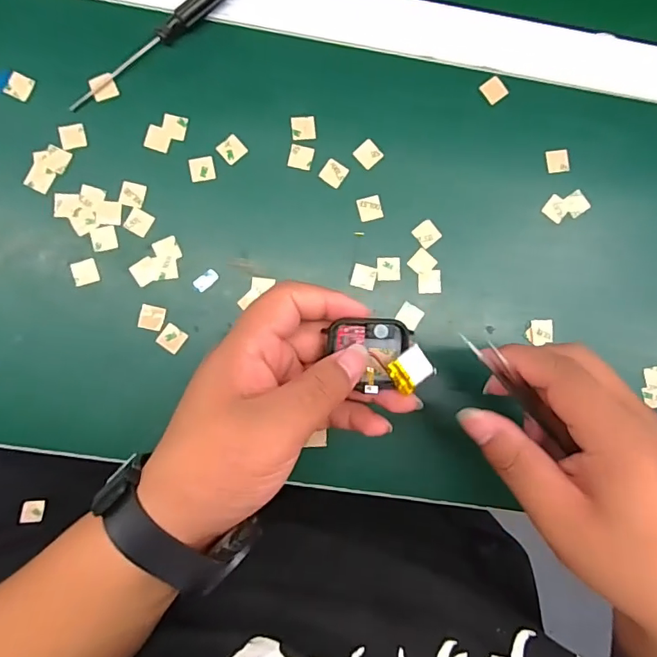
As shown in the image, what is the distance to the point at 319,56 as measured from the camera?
0.32 meters

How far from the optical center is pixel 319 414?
0.755 feet

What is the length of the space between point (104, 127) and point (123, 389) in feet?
0.57

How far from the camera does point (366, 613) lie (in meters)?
0.27

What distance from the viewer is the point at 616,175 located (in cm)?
32.0

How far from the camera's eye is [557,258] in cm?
32.3

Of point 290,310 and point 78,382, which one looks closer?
point 290,310

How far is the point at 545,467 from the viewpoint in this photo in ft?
0.74

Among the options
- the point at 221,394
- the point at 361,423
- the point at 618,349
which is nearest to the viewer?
the point at 221,394

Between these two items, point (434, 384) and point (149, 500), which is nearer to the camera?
point (149, 500)

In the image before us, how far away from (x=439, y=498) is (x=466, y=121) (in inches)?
10.20

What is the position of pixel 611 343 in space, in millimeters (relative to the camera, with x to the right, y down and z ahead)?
(196, 10, 319)

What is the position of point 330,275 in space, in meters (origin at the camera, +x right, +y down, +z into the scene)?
(0.003, -0.036, 0.326)

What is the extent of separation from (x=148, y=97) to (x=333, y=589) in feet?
1.08

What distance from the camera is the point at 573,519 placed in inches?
8.52

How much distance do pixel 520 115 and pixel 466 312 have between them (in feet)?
0.47

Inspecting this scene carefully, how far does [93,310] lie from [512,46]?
0.34 m

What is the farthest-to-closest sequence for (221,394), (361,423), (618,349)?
(618,349) → (361,423) → (221,394)

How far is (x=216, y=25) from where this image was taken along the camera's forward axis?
32.2 cm

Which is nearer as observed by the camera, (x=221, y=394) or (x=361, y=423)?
(x=221, y=394)

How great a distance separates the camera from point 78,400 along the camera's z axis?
0.33 m

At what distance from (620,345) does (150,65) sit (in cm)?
37.0

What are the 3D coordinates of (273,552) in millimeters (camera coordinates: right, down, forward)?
(-32, 137, 309)
